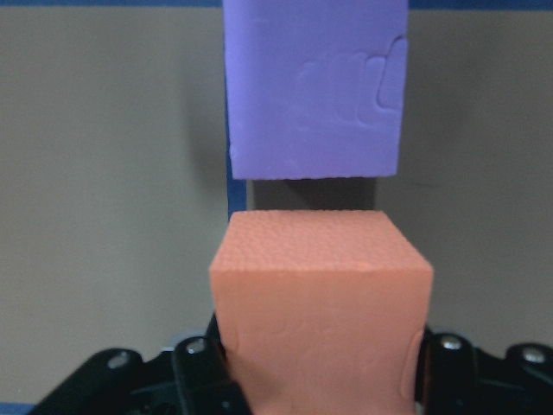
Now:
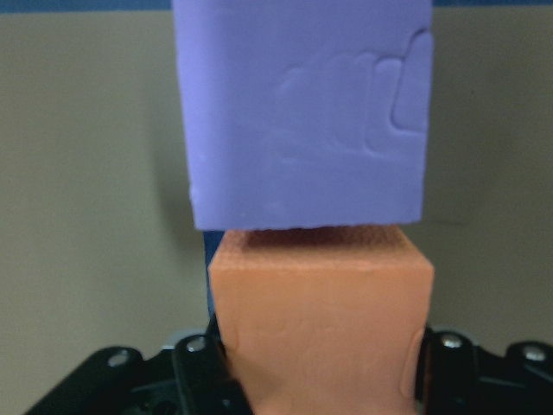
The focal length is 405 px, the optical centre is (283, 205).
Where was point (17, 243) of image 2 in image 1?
[74, 196]
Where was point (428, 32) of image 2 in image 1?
[404, 38]
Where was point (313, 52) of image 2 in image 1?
[322, 51]
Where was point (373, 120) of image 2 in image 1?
[364, 101]
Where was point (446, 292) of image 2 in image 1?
[421, 241]
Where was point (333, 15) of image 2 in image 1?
[337, 25]
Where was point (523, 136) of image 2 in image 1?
[486, 115]
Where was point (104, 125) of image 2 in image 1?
[149, 100]
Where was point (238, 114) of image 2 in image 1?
[268, 94]
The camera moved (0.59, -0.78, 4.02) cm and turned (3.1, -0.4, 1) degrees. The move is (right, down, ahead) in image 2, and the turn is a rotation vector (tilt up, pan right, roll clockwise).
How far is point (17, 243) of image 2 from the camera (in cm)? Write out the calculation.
Match in image 1: (74, 196)
Lens distortion: small
Corrected for the turn = (74, 196) rotated by (-3.1, 0.4, -1) degrees = (78, 222)
Disparity in x = 78 − 17 = 61 px
Pixels from centre = 78 − 283 = -205 px
Depth = (focal length × move right − pixels from centre × move ahead) ÷ disparity = (405 × 0.59 − (-205) × 4.02) ÷ 61 = (238.95 − (-824.1)) ÷ 61 = 1063.05 ÷ 61 = 17.4 cm
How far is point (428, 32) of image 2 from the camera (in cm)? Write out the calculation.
Match in image 1: (404, 38)
Lens distortion: small
Corrected for the turn = (404, 38) rotated by (-3.1, 0.4, -1) degrees = (402, 61)
Disparity in y = 61 − 32 = 29 px
Pixels from centre = 61 − 205 = -144 px
Depth = (focal length × move down − pixels from centre × move ahead) ÷ disparity = (405 × (-0.78) − (-144) × 4.02) ÷ 29 = (-315.9 − (-578.88)) ÷ 29 = 262.98 ÷ 29 = 9.1 cm
